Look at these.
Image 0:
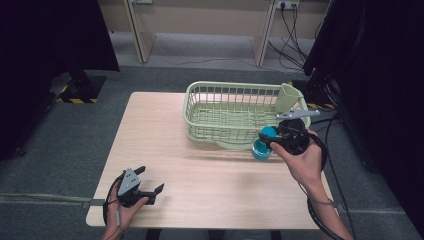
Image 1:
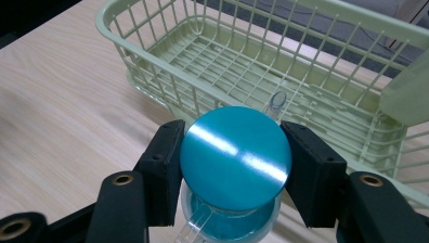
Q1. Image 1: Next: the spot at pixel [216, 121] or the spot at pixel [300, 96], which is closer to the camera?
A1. Of the spot at pixel [216, 121] and the spot at pixel [300, 96], the camera is closer to the spot at pixel [216, 121].

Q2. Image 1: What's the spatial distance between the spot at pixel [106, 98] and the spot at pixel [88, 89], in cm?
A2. The spot at pixel [106, 98] and the spot at pixel [88, 89] sit about 4.2cm from each other.

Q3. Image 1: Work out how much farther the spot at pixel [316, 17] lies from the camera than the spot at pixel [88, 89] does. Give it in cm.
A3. Subtracting the depth of the spot at pixel [88, 89] from that of the spot at pixel [316, 17] gives 117.6cm.

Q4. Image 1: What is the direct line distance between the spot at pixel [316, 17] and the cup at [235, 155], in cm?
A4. As the crow flies, the spot at pixel [316, 17] to the cup at [235, 155] is 179.5cm.

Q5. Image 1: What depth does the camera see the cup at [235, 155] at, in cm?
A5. The scene depth at the cup at [235, 155] is 7.9cm.

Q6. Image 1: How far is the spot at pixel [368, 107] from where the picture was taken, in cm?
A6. The distance from the camera to the spot at pixel [368, 107] is 37.4cm.

